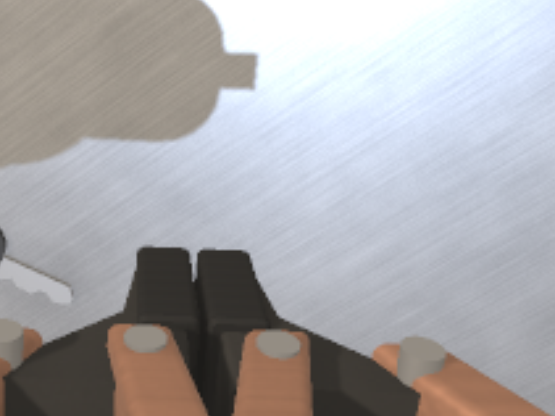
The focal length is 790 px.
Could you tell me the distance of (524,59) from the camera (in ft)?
0.793

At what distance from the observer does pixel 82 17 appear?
0.217m

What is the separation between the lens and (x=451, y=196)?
0.847ft

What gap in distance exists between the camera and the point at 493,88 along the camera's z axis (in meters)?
0.244
